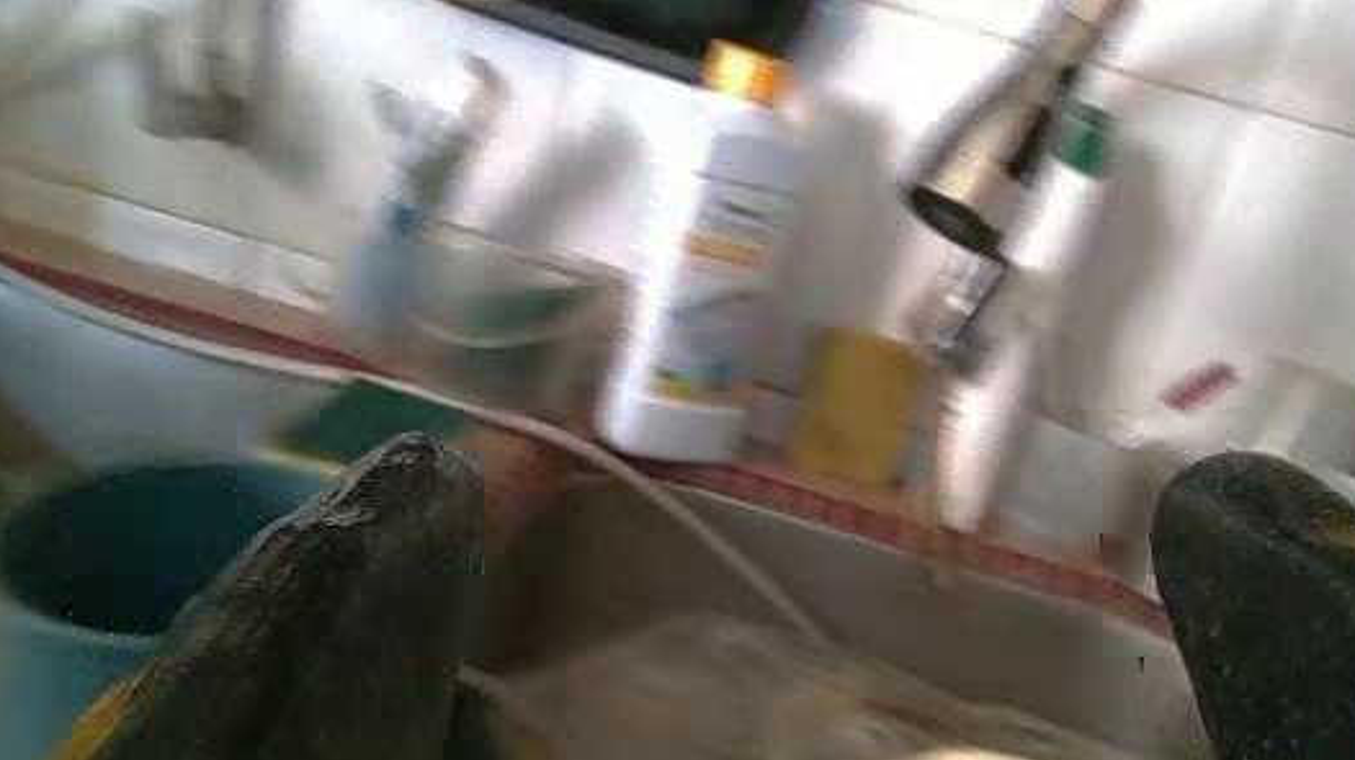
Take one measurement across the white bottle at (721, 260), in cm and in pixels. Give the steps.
True size ≈ 21.5 cm
Edges: (659, 457), (780, 76)
Size in the image = √((780 − 659)² + (457 − 76)²) = 400 px
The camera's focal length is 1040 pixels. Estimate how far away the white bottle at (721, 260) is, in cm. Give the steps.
Depth = focal length × true size ÷ size in the image = 1040 × 21.5 ÷ 400 = 55.9 cm
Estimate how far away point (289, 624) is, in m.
0.07
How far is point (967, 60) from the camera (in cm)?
60.2
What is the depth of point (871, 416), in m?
0.63
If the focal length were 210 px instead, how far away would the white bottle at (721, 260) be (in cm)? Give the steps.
Depth = focal length × true size ÷ size in the image = 210 × 21.5 ÷ 400 = 11.3 cm
